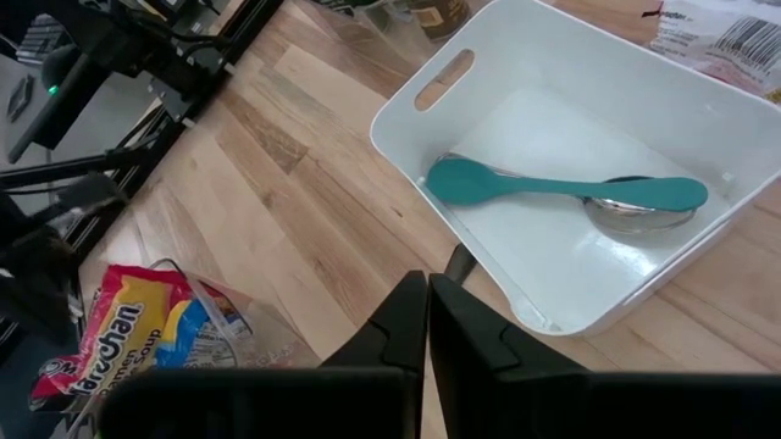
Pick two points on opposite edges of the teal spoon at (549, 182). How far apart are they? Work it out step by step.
True size ≈ 17.6 cm
Edges: (427, 179), (705, 188)
Size in the image = √((705 − 427)² + (188 − 179)²) = 278 px
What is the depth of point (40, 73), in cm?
96.4
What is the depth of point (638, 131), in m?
0.254
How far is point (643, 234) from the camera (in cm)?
23.9
